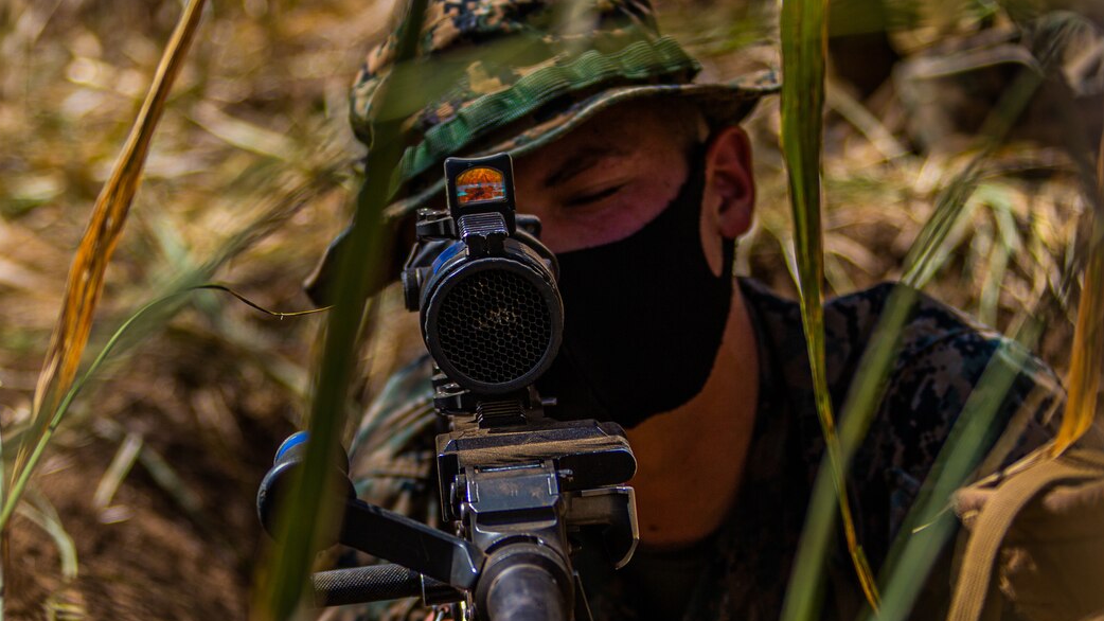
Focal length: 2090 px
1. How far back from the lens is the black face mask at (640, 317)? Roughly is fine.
Roughly 114cm
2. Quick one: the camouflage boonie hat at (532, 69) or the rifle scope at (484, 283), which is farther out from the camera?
The camouflage boonie hat
